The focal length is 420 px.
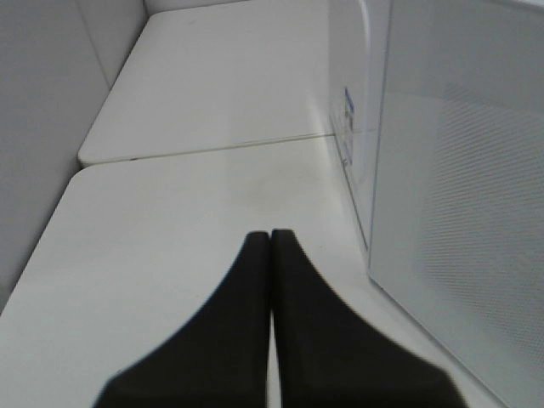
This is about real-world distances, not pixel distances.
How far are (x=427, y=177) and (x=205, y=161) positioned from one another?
0.344 meters

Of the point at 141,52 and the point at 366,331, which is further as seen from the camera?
the point at 141,52

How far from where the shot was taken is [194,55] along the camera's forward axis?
31.64 inches

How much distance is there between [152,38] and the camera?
89.6cm

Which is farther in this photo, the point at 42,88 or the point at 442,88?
the point at 42,88

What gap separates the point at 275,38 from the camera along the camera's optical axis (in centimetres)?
81.8

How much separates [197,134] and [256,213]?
192 mm

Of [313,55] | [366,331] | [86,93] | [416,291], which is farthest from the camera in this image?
[313,55]

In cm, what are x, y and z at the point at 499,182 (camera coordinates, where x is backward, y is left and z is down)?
(-21.5, -11.6, -0.2)

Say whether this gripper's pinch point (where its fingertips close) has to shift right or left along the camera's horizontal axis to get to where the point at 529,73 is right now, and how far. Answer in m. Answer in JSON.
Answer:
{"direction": "right", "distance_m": 0.109}

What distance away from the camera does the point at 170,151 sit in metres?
0.569

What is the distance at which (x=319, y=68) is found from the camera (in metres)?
0.699

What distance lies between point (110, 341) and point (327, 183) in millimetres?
274

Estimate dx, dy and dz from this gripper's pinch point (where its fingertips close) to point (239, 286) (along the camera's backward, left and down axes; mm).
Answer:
(33, 6, -11)

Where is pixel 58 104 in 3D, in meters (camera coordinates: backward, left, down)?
(-0.547, 0.274, -0.105)

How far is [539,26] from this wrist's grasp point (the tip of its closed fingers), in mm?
150

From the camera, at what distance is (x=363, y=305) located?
35.5 cm

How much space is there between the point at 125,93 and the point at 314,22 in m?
0.399

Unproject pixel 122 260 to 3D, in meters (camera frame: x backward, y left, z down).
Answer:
(-0.429, 0.150, 0.076)

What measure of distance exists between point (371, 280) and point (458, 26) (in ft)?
0.778

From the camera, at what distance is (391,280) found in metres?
0.339

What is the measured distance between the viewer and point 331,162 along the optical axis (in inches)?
20.26

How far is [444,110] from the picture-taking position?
0.226 m

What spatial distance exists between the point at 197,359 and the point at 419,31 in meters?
0.210

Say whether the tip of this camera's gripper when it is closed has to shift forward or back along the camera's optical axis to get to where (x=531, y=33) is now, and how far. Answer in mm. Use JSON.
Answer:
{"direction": "forward", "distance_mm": 50}

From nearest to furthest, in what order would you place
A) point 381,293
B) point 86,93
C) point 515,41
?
1. point 515,41
2. point 381,293
3. point 86,93

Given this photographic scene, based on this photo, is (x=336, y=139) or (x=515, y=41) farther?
(x=336, y=139)
